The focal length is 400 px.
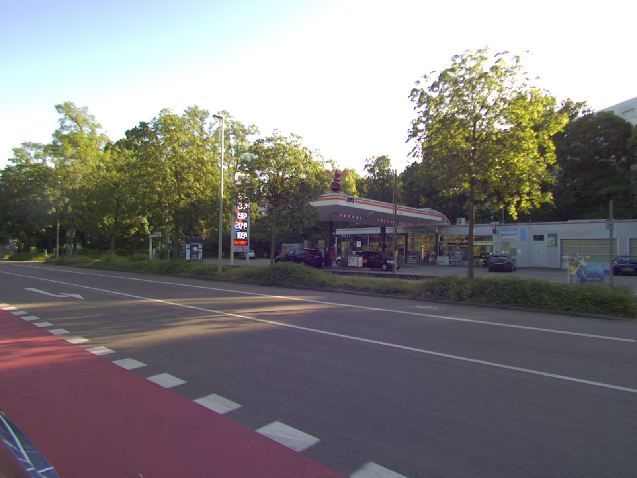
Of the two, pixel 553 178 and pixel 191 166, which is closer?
pixel 553 178

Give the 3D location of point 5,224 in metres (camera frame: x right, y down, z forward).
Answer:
(-40.14, -1.79, 51.99)

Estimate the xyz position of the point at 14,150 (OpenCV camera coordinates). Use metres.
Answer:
(-53.76, -15.26, 71.70)

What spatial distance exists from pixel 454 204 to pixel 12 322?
53.4 meters

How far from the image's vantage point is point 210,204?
25.2 metres

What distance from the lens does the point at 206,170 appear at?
25.7m

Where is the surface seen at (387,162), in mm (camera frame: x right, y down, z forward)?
(11510, -12406, 66202)

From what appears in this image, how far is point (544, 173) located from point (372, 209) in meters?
19.1

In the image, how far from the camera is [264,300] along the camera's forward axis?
12.2 meters

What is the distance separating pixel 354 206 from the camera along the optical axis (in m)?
28.8

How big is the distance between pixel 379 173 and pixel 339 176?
39.2m

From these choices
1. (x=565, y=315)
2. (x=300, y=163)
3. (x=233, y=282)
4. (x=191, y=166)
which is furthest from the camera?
(x=191, y=166)

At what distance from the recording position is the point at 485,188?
47.1 ft

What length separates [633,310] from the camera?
9.65m

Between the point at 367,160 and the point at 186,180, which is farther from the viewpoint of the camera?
the point at 367,160

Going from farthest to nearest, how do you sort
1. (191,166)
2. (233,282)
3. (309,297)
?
(191,166)
(233,282)
(309,297)

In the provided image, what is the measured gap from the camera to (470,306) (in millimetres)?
11651

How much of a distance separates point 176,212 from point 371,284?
1353cm

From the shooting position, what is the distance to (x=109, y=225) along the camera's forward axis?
34.6 meters

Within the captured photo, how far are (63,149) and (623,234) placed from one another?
197 ft

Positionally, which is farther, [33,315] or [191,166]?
[191,166]

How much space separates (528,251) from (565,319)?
30.0 meters

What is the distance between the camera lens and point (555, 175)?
1103cm
